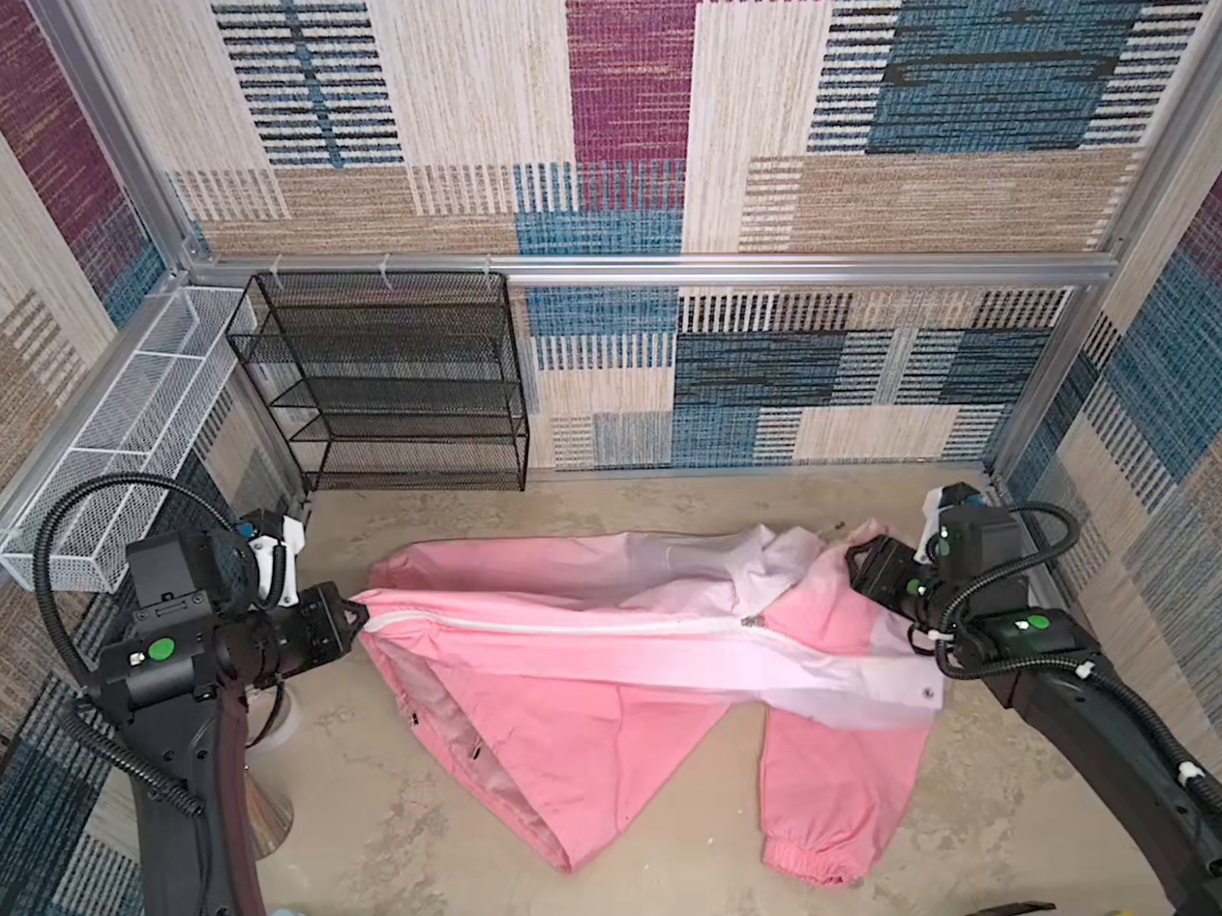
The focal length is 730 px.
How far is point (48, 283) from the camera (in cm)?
73.7
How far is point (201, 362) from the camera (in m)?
0.82
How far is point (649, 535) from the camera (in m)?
1.11
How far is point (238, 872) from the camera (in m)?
0.42
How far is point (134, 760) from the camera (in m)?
0.44
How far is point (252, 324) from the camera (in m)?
0.95
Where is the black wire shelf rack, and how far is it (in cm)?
(377, 381), 111.9 cm
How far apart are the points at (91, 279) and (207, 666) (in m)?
0.59
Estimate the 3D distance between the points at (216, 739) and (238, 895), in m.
0.09
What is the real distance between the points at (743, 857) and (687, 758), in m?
0.13
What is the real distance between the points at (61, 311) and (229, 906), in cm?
66.4
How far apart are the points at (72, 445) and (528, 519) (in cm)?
61.0
